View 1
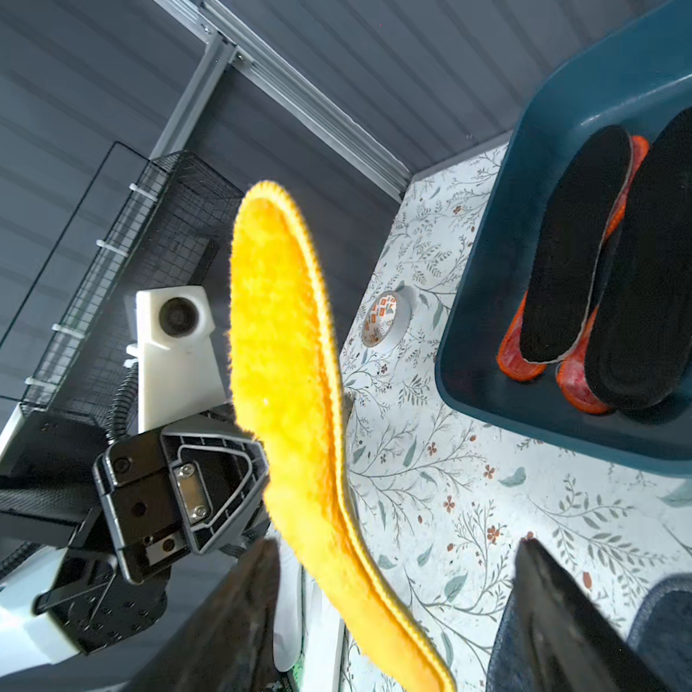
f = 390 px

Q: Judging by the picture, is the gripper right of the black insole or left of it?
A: Left
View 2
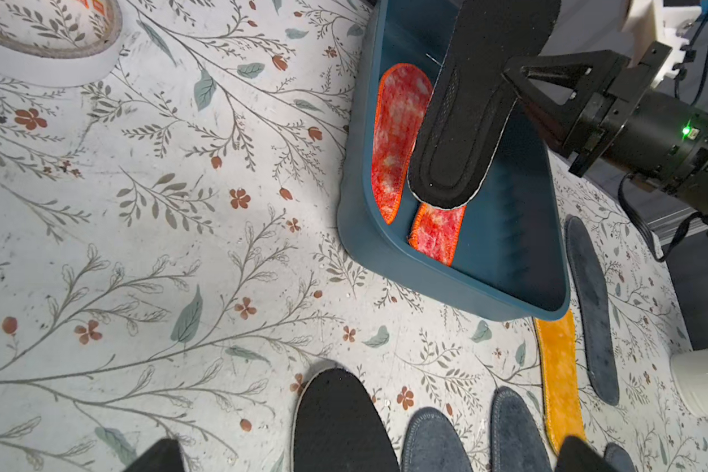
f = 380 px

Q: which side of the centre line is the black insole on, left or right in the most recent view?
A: Right
